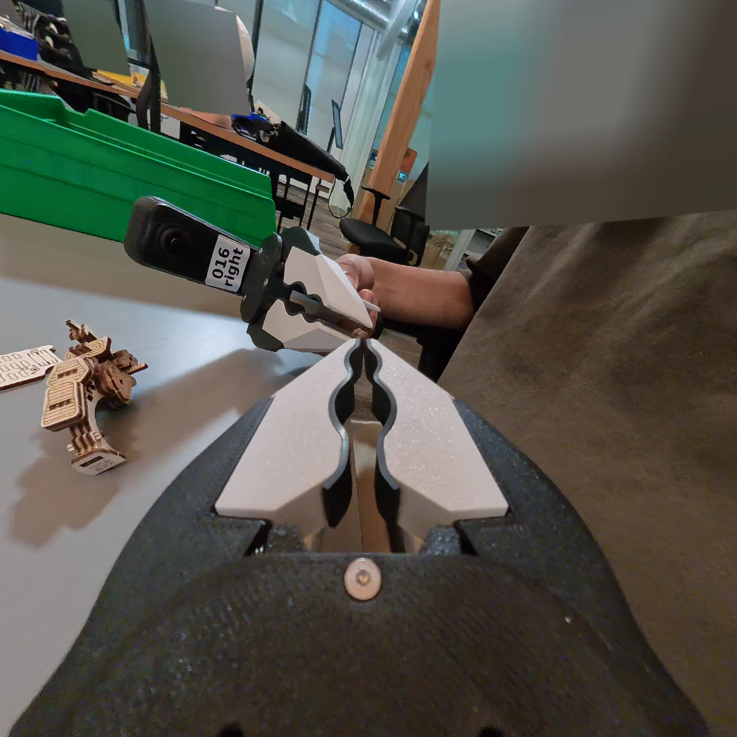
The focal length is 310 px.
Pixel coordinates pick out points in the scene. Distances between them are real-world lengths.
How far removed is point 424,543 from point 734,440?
0.139m

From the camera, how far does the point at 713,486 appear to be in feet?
0.379

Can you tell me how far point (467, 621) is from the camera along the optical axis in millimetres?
46

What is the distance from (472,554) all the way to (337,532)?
0.457 ft

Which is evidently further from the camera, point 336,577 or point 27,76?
point 27,76

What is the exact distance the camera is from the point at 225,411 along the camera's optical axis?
22.2cm

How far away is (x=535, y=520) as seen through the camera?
0.206ft

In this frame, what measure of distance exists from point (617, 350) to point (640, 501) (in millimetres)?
76

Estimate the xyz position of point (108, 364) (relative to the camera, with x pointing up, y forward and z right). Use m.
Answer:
(0.002, 0.178, -0.150)

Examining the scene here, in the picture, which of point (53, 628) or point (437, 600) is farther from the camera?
point (53, 628)

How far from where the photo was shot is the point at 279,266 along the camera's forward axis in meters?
0.225

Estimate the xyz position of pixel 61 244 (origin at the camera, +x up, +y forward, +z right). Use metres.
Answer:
(0.128, 0.321, -0.318)

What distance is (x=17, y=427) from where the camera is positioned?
0.537 feet

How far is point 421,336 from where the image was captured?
0.442 meters

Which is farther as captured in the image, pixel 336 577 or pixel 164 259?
pixel 164 259

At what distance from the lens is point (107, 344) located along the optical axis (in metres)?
0.185

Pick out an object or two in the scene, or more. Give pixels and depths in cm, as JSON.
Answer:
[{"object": "partly built wooden model", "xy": [88, 392], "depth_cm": 16.2}, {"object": "green plastic bin", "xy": [119, 167], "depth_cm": 32.0}, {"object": "flat laser-cut wooden sheet", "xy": [23, 365], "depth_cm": 19.1}, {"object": "grey table", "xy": [115, 513], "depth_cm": 14.8}]

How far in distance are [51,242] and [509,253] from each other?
0.475m
